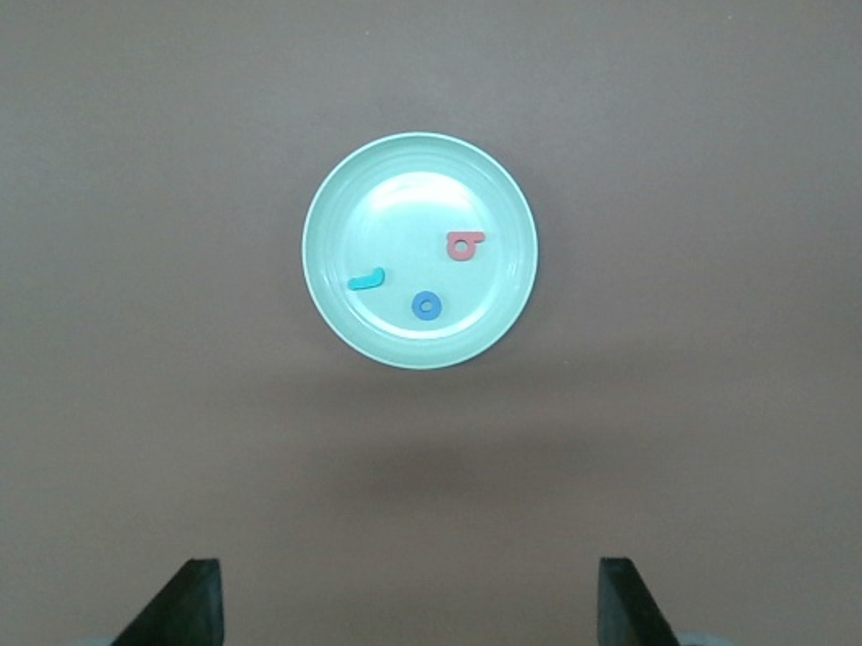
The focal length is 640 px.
Q1. Ignoring left-right and up-down, how far ahead of the fingers along the tool axis is the green plate at (x=398, y=201)?
a) 39.8 cm
b) 55.7 cm
A1. a

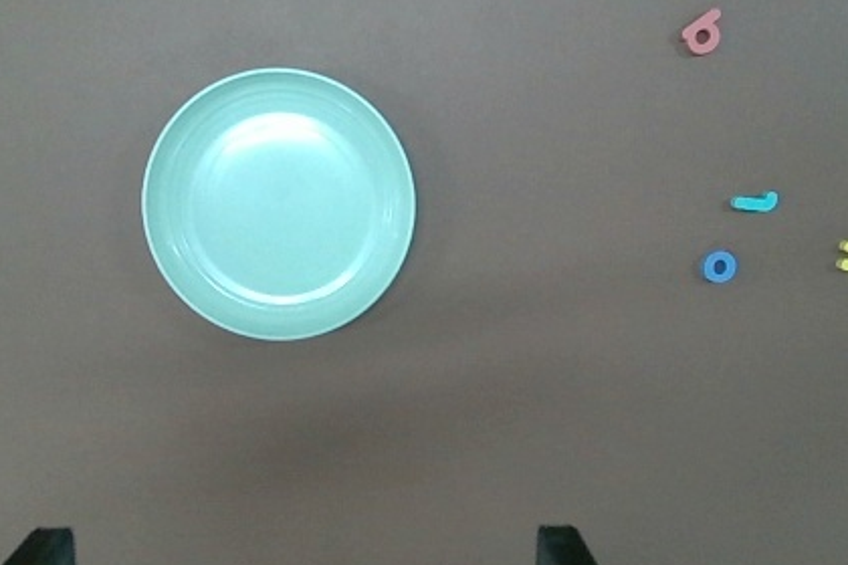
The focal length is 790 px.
Q2. Ignoring left-right and up-down, how far ahead of the fingers along the tool axis is the green plate at (x=281, y=204)?
a) 96.9 cm
b) 145.5 cm
c) 43.0 cm
d) 64.5 cm
A2. c

